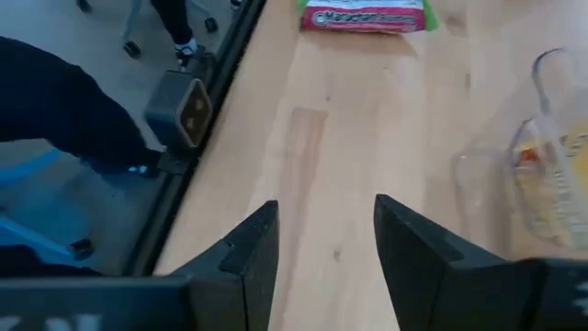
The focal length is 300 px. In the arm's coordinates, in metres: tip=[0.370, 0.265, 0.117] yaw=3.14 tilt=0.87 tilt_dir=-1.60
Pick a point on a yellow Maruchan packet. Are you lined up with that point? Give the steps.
Yellow Maruchan packet: at (552, 196)
Spot straight below the gripper: (302, 273)
Gap right in the picture ≈ 0.171 m
Gap up in the picture ≈ 0.044 m
Picture right, in the arm's axes = (cos(yaw), sin(yaw)) = (cos(3.14), sin(3.14)) = (-1.000, 0.002)
Picture up, in the arm's axes = (-sin(yaw), cos(yaw)) = (-0.002, -1.000)
Move = gap right × picture right + gap up × picture up = 0.171 × (-1.000, 0.002) + 0.044 × (-0.002, -1.000) = (-0.171, -0.044) m
Target = tip + move = (0.370, 0.265) + (-0.171, -0.044) = (0.199, 0.221) m
Distance to move = √((-0.171)² + (-0.044)²) = 0.177 m
Lined up (within 0.02 m)? 0.177 ≥ 0.02, so no
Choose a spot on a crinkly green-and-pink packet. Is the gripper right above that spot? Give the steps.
Crinkly green-and-pink packet: at (390, 17)
Spot straight below the gripper: (302, 273)
Gap right in the picture ≈ 0.097 m
Gap up in the picture ≈ 0.254 m
Picture right, in the arm's axes = (cos(yaw), sin(yaw)) = (cos(3.14), sin(3.14)) = (-1.000, 0.002)
Picture up, in the arm's axes = (-sin(yaw), cos(yaw)) = (-0.002, -1.000)
Move = gap right × picture right + gap up × picture up = 0.097 × (-1.000, 0.002) + 0.254 × (-0.002, -1.000) = (-0.098, -0.254) m
Target = tip + move = (0.370, 0.265) + (-0.098, -0.254) = (0.272, 0.011) m
Distance to move = √((-0.098)² + (-0.254)²) = 0.272 m
Lined up (within 0.02 m)? 0.272 ≥ 0.02, so no
